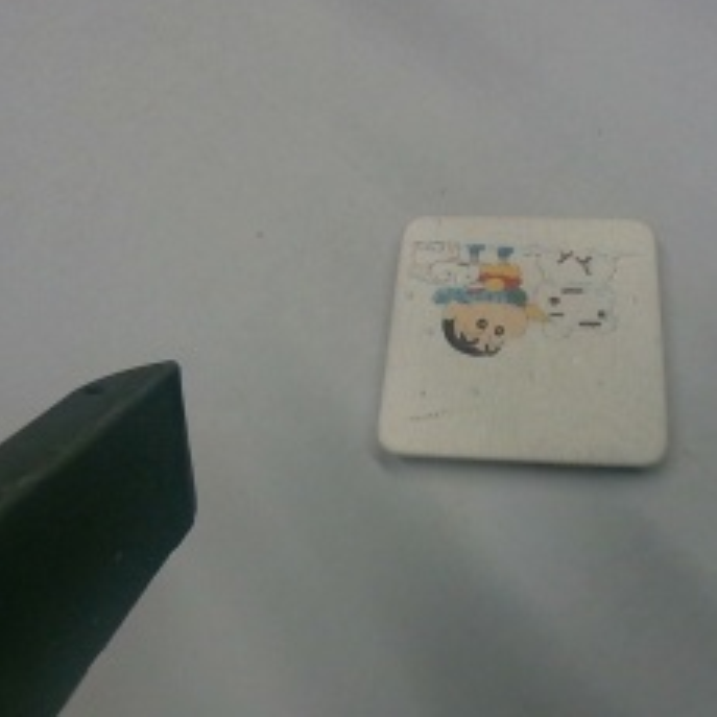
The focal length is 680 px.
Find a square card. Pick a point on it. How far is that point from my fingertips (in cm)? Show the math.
Where the fingertips would meet: at (512, 380), depth ≈ 11.2 cm
Square card: at (527, 380), depth ≈ 14.1 cm
Forward = object depth − fingertip depth = 14.1 − 11.2 = 2.9 cm
Right of the fingertips ≈ 0.5 cm
Down from the fingertips ≈ 0.2 cm
Distance = √(forward² + right² + down²) = √(2.9² + 0.5² + 0.2²) = 2.9 cm
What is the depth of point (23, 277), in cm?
16.7
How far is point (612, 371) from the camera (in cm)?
14.1
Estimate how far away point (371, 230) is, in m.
0.166
